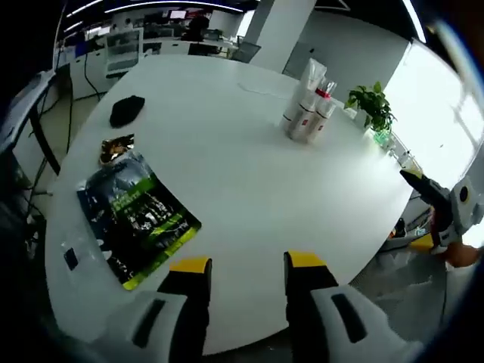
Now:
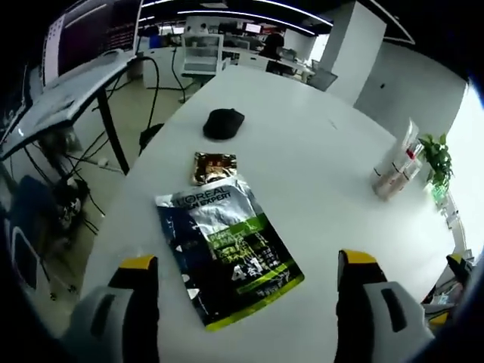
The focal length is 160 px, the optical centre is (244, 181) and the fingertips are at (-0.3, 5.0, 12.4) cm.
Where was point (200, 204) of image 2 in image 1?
[105, 179]
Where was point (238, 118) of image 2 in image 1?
[139, 102]
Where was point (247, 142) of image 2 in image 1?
[148, 120]
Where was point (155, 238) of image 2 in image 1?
[78, 217]
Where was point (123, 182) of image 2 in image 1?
[55, 183]
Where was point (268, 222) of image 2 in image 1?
[158, 180]
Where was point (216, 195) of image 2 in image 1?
[116, 169]
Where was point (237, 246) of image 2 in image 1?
[134, 205]
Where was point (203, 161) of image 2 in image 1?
[108, 146]
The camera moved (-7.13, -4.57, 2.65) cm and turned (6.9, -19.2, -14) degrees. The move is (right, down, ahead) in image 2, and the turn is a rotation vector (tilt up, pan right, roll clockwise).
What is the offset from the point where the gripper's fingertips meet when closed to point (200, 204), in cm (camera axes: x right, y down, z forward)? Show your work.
In image 1: (105, 179)
Lens distortion: too large to triangulate
Depth by eye: about 18.4 cm
Right of the camera: about -5.2 cm
Down from the camera: about 2.7 cm
Offset = (right, down, depth) - fingertips = (-5.2, 2.7, 18.4) - (-0.3, 5.0, 12.4) = (-4.9, -2.3, 6.0) cm
Would closing now pinch that exact spot? no
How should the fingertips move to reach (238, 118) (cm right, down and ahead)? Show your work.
In image 1: (139, 102)
Lens distortion: too large to triangulate
Depth by eye: about 30.1 cm
Right of the camera: about -1.2 cm
Down from the camera: about -12.6 cm
Offset = (right, down, depth) - fingertips = (-1.2, -12.6, 30.1) - (-0.3, 5.0, 12.4) = (-0.9, -17.6, 17.7) cm
Would closing now pinch that exact spot? no
